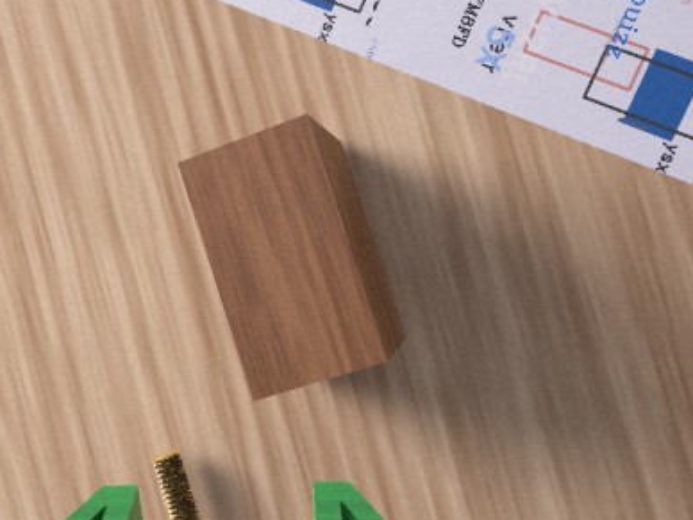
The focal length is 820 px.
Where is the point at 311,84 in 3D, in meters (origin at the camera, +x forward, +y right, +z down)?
(0.214, -0.009, -0.045)

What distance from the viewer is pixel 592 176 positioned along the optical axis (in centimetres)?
20.4

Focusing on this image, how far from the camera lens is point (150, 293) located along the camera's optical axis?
0.727 feet

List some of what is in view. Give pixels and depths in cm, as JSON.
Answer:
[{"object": "block", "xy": [292, 256], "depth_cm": 16.9}]

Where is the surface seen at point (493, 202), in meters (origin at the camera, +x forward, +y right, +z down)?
(0.208, 0.036, -0.014)

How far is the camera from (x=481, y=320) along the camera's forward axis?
0.208 meters

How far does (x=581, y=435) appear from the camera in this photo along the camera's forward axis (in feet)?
0.672

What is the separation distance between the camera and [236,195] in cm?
17.1

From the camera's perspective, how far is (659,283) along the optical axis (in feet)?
0.662

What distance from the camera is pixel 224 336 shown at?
0.717 feet

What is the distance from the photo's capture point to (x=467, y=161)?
0.208 metres

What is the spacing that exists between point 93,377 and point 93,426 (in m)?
0.014
